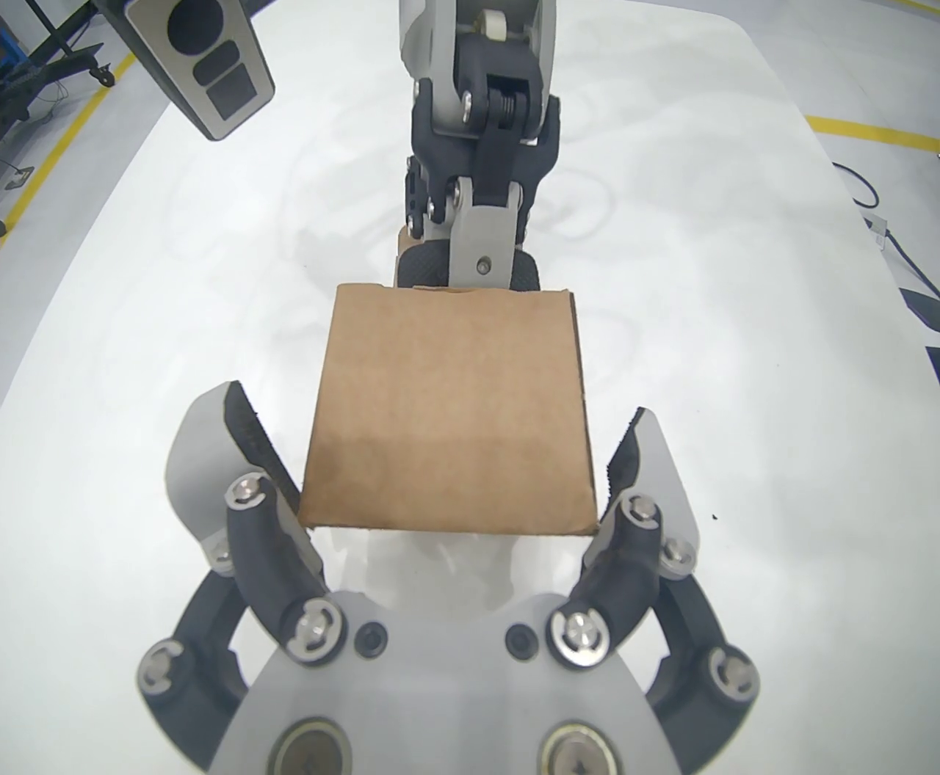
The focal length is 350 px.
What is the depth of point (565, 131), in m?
0.271
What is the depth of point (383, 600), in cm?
15.2
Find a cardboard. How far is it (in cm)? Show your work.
Pixel: (452, 420)
Edges: (317, 404), (585, 414)
Size in pixels = √((585 − 317)² + (414 − 404)²) = 268 px
Real size ≈ 7.9 cm
Depth = focal length × real size / size in pixels = 350 × 7.9 / 268 = 10.3 cm
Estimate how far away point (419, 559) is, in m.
0.158
